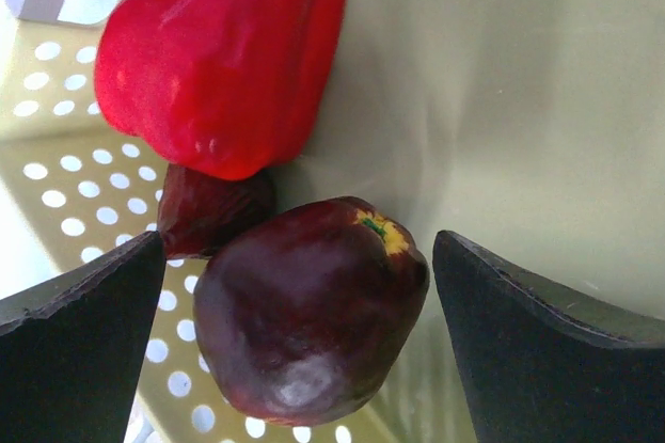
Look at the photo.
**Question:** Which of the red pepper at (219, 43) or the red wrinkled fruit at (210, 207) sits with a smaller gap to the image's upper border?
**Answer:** The red pepper.

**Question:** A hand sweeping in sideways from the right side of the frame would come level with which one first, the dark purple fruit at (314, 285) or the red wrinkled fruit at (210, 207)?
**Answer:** The dark purple fruit.

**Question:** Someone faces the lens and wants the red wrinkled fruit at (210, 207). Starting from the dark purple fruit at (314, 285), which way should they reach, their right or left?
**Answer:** Right.

